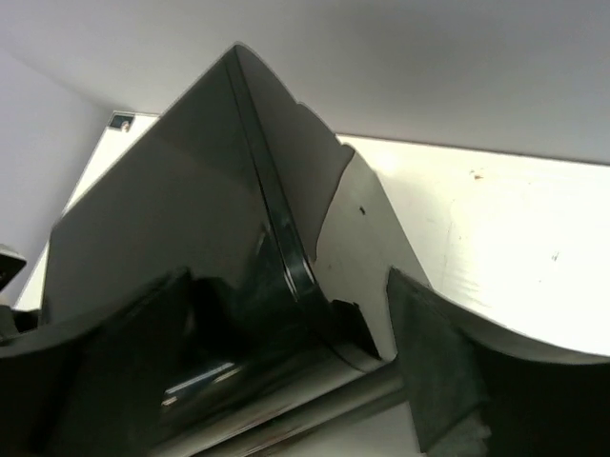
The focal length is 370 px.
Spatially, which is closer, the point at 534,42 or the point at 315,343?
the point at 315,343

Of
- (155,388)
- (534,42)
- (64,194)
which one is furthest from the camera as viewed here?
(64,194)

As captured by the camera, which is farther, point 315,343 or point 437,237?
point 437,237

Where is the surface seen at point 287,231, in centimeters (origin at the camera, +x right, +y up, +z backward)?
(-0.6, 0.1, -13.1)

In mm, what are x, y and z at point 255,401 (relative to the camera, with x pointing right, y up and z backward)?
(-18, -60, -133)

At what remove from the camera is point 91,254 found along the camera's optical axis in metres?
0.211

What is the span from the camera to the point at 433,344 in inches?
3.85

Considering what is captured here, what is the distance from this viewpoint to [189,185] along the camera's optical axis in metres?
0.174

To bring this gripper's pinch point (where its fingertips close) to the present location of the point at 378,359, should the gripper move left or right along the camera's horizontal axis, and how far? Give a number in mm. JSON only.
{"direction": "right", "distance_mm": 32}

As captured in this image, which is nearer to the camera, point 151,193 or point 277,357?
point 277,357

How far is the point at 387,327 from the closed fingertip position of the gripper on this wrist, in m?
0.045

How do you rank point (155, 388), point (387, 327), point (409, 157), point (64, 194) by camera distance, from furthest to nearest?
point (64, 194) > point (409, 157) > point (387, 327) > point (155, 388)

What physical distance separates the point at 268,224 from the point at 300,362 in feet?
0.161

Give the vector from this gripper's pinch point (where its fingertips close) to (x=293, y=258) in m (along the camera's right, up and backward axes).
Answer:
(0.002, 0.008, 0.025)

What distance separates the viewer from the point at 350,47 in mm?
246

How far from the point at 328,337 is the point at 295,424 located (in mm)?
109

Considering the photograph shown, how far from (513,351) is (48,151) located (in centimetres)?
91.4

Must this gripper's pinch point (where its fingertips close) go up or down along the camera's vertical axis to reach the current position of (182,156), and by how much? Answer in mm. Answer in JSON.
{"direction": "up", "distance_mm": 56}

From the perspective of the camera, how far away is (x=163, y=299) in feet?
0.387

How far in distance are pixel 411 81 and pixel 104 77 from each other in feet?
1.720

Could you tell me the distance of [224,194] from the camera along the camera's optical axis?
156 mm

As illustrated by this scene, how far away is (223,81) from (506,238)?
0.213 metres

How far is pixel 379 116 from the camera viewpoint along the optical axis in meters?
0.317

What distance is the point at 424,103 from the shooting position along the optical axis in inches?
10.63

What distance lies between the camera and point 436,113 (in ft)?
0.907

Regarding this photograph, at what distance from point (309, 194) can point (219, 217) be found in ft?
0.126

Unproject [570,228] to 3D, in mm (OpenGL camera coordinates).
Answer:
(173, 4, -240)
